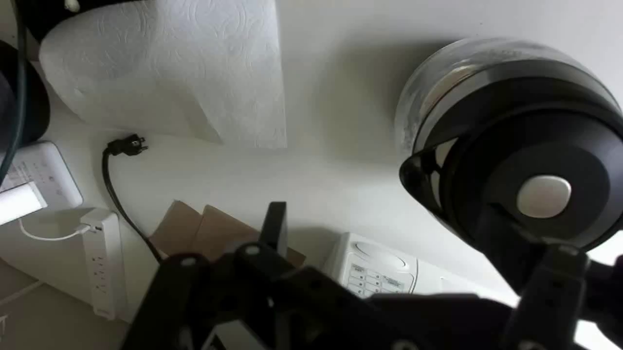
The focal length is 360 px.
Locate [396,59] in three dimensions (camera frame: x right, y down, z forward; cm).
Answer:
(9.1, -13.0, 39.6)

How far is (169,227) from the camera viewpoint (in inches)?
22.09

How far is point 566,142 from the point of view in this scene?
7.29 inches

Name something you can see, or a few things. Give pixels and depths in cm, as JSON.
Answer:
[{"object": "round silver button", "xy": [543, 197], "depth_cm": 19.7}, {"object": "lid", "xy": [491, 160], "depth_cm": 19.7}]

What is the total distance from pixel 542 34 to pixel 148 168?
520 mm

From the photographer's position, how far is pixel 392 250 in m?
0.472

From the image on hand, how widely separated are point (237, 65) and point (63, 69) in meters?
0.217

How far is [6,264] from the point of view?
0.697 metres

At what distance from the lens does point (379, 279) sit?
406 mm

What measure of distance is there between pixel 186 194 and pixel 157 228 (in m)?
0.090

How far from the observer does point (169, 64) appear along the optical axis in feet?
1.374

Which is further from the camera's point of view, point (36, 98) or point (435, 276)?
point (36, 98)

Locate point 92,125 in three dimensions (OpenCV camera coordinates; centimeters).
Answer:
(-32.3, -7.4, 52.1)

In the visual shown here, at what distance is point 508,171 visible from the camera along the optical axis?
0.643 ft

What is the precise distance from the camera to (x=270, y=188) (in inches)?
19.47

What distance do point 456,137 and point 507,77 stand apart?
48mm

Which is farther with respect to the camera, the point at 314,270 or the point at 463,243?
the point at 463,243
